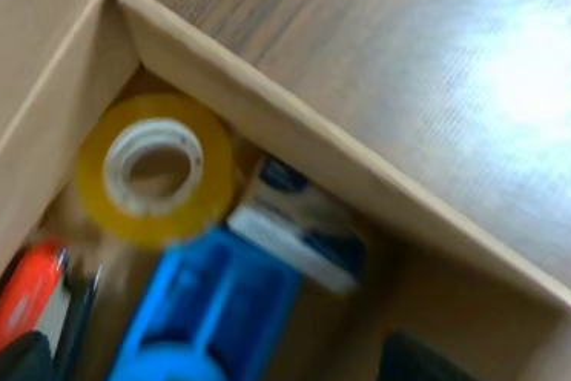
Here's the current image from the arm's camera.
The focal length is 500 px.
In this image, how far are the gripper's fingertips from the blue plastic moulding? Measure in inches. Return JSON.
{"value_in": 3.8}
